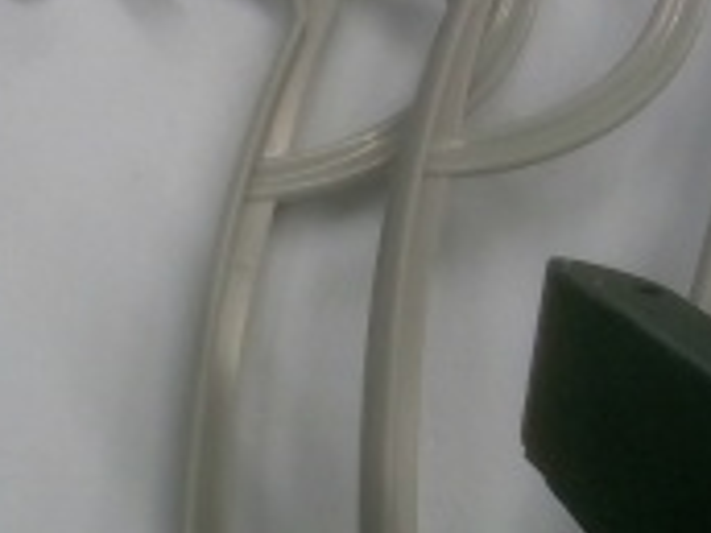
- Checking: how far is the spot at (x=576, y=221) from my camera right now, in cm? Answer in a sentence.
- The distance between the lens and the spot at (x=576, y=221) is 20.6 centimetres.
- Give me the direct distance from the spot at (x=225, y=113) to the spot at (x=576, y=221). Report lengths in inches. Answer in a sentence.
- From the spot at (x=225, y=113) to the spot at (x=576, y=221) it is 3.1 inches.
